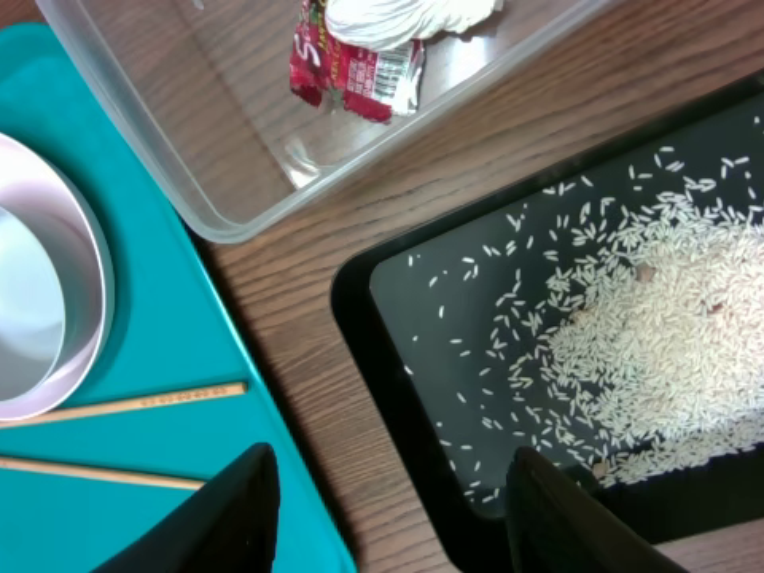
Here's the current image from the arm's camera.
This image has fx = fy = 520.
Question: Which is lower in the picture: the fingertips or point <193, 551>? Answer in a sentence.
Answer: In the picture, point <193, 551> appears lower than the fingertips.

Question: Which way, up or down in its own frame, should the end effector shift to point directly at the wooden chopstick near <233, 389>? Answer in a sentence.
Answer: In the gripper's own frame, pointing straight at the wooden chopstick near <233, 389> requires the gripper to move down.

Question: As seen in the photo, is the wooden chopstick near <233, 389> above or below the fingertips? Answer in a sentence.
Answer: In the photo, the wooden chopstick near <233, 389> is above the fingertips.

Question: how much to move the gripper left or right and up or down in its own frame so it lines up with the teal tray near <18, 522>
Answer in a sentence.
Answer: The sideways and vertical offset from the gripper's axis to the teal tray near <18, 522> is 27.5 cm left and 24.5 cm down.

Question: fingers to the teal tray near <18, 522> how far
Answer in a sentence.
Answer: From the end effector fingertips to the teal tray near <18, 522> it is 41.7 cm.

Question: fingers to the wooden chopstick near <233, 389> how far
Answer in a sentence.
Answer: From the end effector fingertips to the wooden chopstick near <233, 389> it is 24.6 cm.

